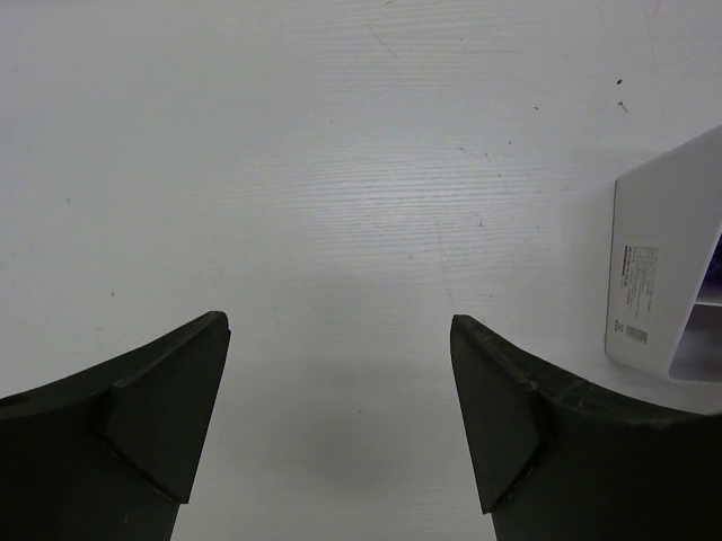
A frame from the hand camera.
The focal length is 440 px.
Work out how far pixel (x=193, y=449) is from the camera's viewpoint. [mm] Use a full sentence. The distance between the lens and pixel (x=193, y=449) is 120 mm.
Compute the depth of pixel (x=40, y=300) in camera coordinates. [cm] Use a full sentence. From where the picture was taken, pixel (x=40, y=300) is about 35.8 cm away.
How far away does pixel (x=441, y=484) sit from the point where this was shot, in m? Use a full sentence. The estimated depth of pixel (x=441, y=484) from the camera is 0.335 m.
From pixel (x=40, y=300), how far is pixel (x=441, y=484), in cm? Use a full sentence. The direct distance between pixel (x=40, y=300) and pixel (x=441, y=484) works out to 35.2 cm.
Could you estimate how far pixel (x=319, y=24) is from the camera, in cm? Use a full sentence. The estimated depth of pixel (x=319, y=24) from the camera is 35.1 cm.
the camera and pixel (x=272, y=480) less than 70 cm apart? Yes
